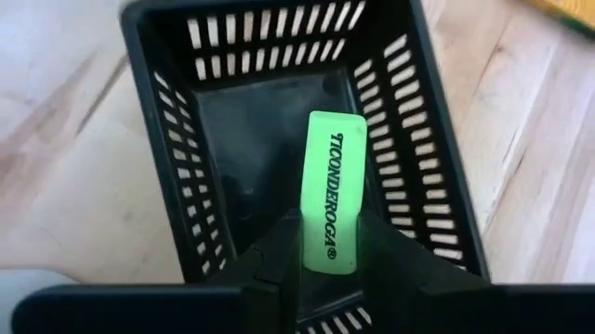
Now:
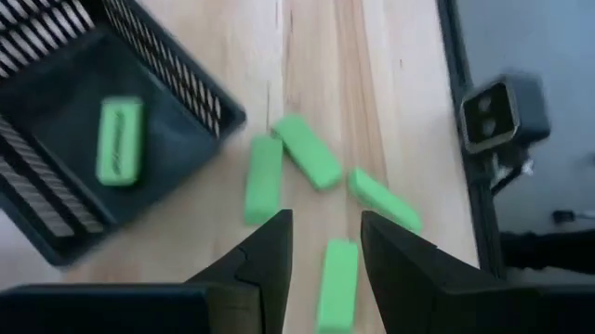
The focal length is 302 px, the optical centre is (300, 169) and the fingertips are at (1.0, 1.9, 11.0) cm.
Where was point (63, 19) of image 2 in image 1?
[316, 46]
